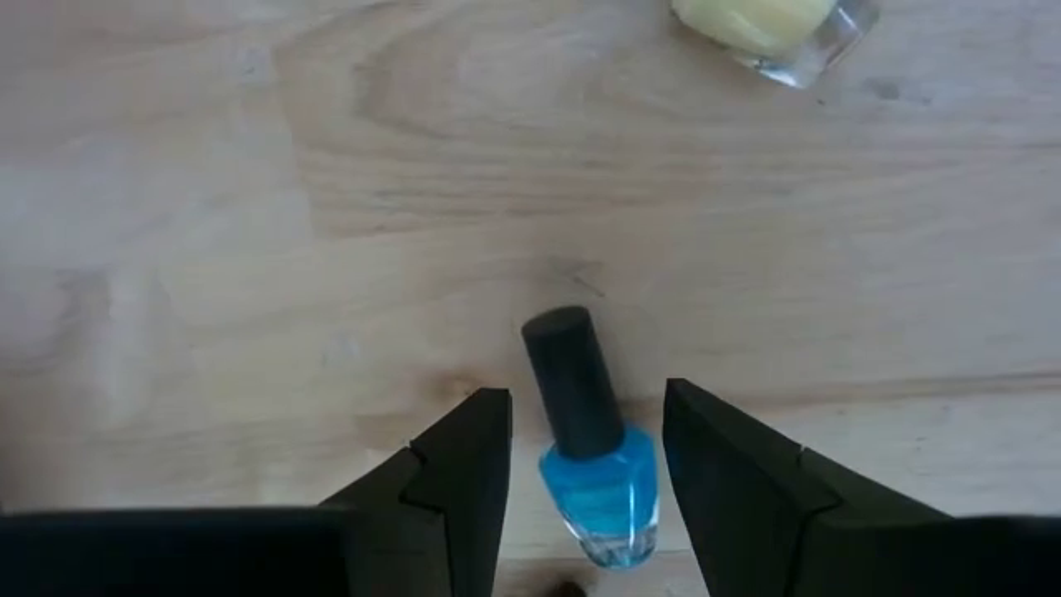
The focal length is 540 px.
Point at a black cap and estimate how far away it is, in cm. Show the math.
Position in the image: (557, 332)
Opposite edges: (540, 394), (607, 373)
Size in the image = √((607 − 540)² + (394 − 373)²) = 70 px
Physical size ≈ 1.6 cm
Distance = focal length × physical size ÷ size in the image = 540 × 1.6 ÷ 70 = 12.3 cm
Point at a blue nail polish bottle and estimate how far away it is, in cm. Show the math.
Position in the image: (599, 463)
Opposite edges: (541, 463), (622, 423)
Size in the image = √((622 − 541)² + (463 − 423)²) = 90 px
Physical size ≈ 2.2 cm
Distance = focal length × physical size ÷ size in the image = 540 × 2.2 ÷ 90 = 13.2 cm
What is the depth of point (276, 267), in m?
0.140
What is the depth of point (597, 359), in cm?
12.2
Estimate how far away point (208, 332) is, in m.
0.149
